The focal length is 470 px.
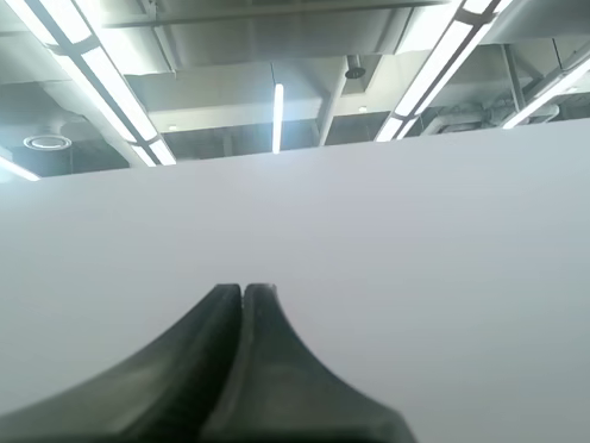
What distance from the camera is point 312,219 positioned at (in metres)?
0.541

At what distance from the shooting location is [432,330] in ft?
1.730

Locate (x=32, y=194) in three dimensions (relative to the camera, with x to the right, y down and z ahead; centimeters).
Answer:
(-30.0, -3.1, 52.6)

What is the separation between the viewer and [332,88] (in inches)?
161.45

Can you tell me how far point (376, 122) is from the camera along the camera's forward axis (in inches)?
193.57

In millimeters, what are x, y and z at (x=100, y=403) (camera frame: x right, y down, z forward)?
(-26, 24, 62)

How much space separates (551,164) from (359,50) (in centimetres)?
232.8

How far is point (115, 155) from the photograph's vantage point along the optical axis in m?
4.259

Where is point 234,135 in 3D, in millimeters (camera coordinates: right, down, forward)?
(-600, -864, 4599)

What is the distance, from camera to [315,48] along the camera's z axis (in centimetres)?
261.6

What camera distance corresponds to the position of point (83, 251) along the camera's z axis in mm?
521

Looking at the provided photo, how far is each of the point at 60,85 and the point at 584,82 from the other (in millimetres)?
4337

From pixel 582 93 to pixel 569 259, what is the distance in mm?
5181

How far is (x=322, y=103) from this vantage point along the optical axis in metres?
4.420

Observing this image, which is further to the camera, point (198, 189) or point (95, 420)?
point (198, 189)

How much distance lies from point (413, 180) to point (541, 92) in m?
3.998

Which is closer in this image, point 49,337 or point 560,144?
point 49,337

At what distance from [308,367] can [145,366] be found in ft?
0.088

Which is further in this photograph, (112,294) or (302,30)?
(302,30)

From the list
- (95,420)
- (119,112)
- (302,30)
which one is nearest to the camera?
(95,420)

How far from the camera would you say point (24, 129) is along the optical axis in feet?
11.931

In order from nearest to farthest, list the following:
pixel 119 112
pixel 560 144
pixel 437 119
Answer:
pixel 560 144 < pixel 119 112 < pixel 437 119

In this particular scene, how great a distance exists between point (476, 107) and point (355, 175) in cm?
483.4
